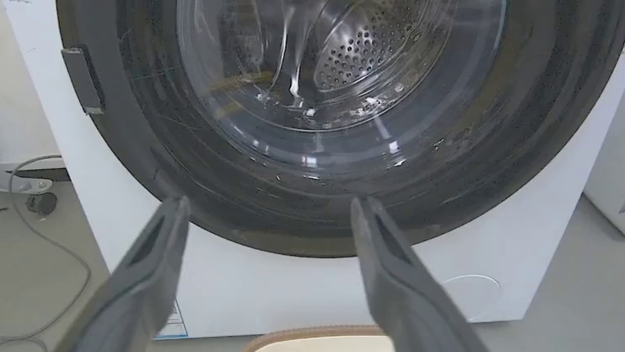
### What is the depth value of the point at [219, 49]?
Approx. 41.1 centimetres.

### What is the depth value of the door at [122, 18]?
Approx. 34.1 centimetres.

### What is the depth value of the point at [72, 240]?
Approx. 86.7 centimetres.

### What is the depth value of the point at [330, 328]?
Approx. 49.8 centimetres.

